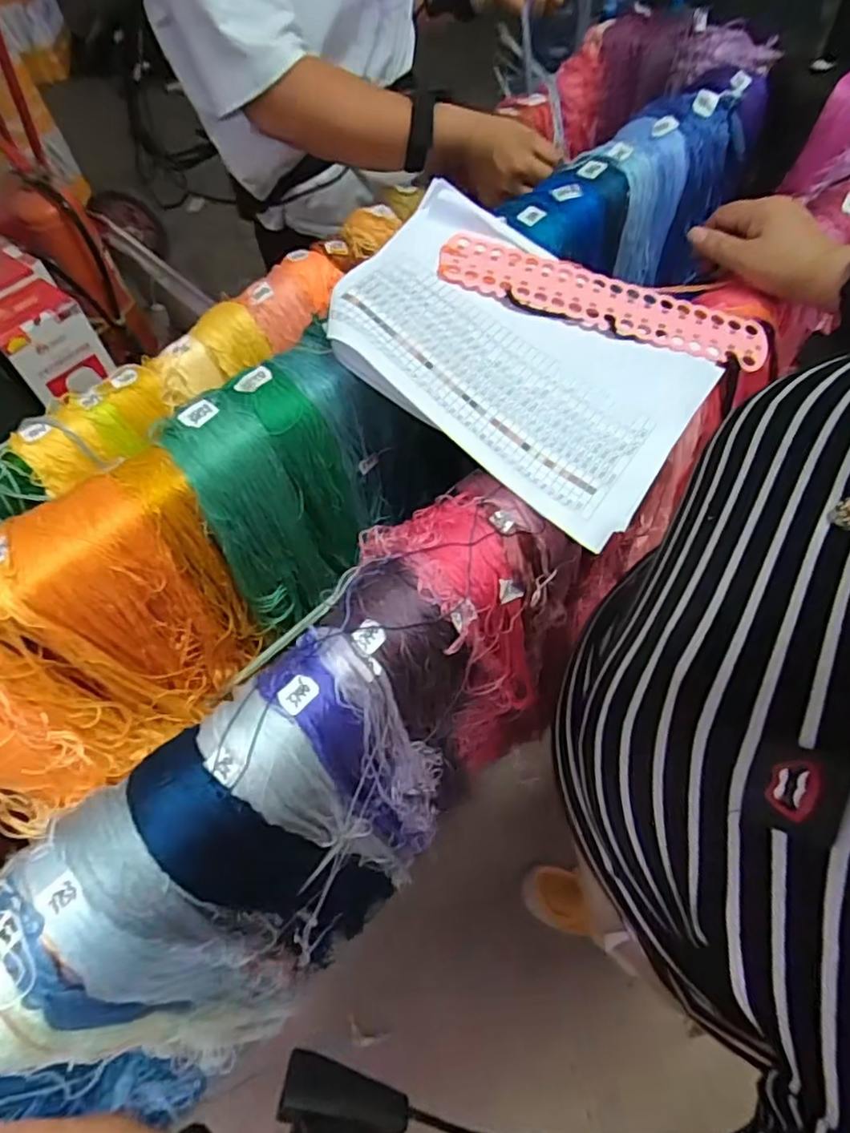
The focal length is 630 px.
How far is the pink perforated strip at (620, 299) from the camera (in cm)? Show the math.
Endpoints: (440, 253), (767, 354)
Actual span: about 30.6 cm
Apparent span = sqrt((767 - 440)^2 + (354 - 253)^2) = 342 px
Depth = focal length * actual span / apparent span = 630 * 30.6 / 342 = 56.4 cm
